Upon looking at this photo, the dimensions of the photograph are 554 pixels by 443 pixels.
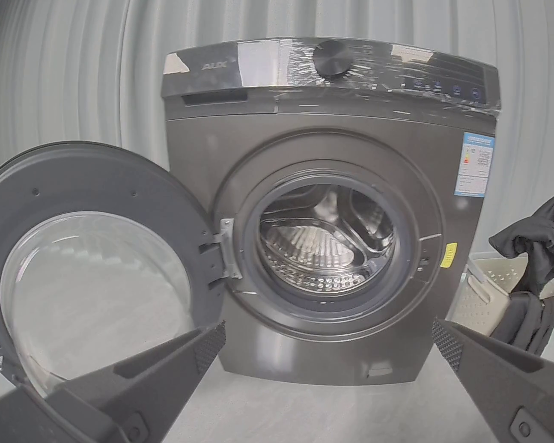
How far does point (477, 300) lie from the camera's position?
0.47m

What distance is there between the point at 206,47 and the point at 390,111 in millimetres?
320

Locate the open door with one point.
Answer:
(85, 252)

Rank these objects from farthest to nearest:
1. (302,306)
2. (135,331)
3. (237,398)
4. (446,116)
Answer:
1. (237,398)
2. (302,306)
3. (135,331)
4. (446,116)

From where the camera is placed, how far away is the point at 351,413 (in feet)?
1.59

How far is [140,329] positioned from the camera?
33.5cm

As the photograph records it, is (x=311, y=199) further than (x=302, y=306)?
Yes

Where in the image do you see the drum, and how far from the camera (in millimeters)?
(324, 242), 716 millimeters

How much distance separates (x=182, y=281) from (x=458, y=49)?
121.3 centimetres

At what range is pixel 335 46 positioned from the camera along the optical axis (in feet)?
0.84

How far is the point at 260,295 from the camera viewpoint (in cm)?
48.1

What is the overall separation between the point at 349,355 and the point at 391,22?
112.3 centimetres

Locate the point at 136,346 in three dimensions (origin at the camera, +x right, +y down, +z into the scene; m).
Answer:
(-0.250, 0.211, 0.335)

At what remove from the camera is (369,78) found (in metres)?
0.27

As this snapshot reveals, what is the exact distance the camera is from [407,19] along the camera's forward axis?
56.0cm

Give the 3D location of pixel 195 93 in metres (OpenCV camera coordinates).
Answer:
(-0.141, -0.206, 0.331)

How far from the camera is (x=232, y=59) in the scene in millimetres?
306

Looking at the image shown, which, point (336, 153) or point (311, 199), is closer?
point (336, 153)

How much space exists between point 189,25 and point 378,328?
124.3 centimetres
